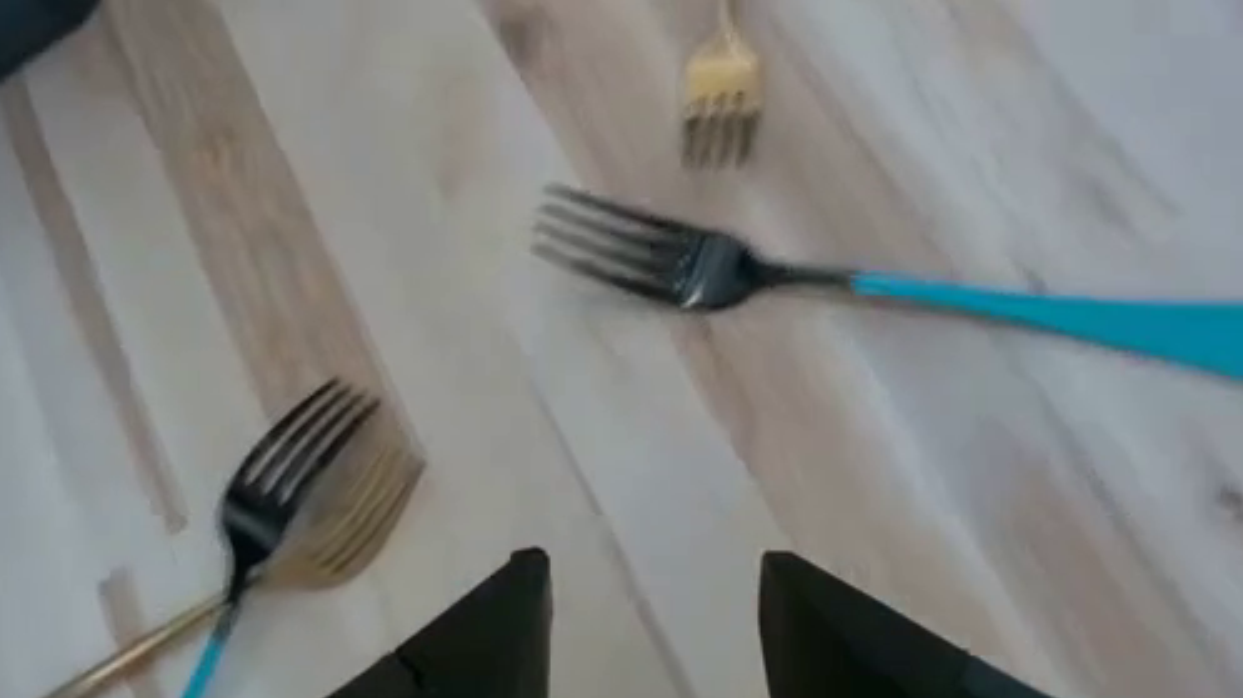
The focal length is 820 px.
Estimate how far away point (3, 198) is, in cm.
33.0
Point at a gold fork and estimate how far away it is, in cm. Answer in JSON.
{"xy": [724, 106], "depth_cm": 25.4}
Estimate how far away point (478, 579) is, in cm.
25.3
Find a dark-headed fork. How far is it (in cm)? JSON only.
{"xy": [301, 446], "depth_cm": 25.7}
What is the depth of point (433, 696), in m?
0.07
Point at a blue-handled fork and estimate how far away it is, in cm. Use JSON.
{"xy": [684, 266], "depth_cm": 24.8}
